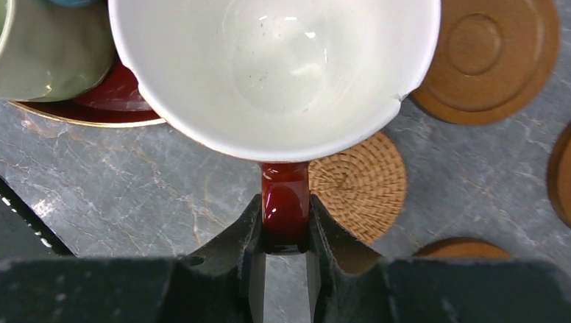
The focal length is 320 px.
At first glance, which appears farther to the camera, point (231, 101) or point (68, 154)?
point (68, 154)

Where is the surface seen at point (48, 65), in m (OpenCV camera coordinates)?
(-0.120, -0.049, 0.162)

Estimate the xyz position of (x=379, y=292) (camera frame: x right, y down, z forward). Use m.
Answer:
(0.010, 0.014, 0.033)

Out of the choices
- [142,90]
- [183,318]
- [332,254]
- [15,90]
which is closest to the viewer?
[183,318]

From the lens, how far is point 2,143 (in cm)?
23.3

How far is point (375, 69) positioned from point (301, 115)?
0.037 meters

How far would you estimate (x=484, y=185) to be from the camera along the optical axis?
234mm

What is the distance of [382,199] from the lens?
0.754 feet

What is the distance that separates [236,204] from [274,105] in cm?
10.9

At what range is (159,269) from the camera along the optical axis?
0.111 ft

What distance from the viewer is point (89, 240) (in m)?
0.242

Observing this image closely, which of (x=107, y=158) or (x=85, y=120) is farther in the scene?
(x=107, y=158)

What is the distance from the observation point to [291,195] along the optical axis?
119 millimetres

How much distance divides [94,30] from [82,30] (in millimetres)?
11

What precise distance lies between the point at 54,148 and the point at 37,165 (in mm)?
19

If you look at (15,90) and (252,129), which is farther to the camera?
(15,90)

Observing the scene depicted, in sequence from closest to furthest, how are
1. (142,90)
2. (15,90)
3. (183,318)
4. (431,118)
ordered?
1. (183,318)
2. (142,90)
3. (15,90)
4. (431,118)

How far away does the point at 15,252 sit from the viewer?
0.243m

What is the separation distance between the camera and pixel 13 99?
173 mm

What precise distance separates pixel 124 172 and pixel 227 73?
0.446 feet

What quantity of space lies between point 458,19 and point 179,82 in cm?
19.3

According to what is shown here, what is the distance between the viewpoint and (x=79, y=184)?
0.237 meters

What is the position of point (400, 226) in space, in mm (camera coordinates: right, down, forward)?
(87, 49, 238)
